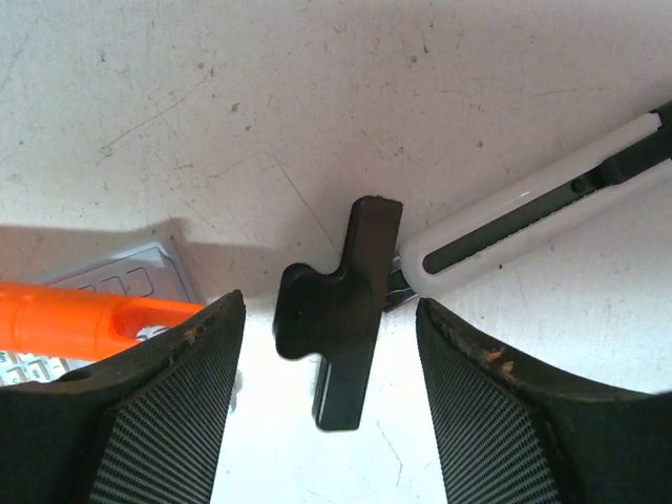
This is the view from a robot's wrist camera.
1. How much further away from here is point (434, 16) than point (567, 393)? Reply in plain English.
That's about 96 mm.
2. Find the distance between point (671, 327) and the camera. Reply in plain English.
Estimated at 197 mm.
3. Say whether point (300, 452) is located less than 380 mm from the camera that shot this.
Yes.
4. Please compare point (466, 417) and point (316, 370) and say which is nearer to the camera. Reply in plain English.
Closer: point (466, 417)
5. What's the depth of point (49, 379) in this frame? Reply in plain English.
167 mm.
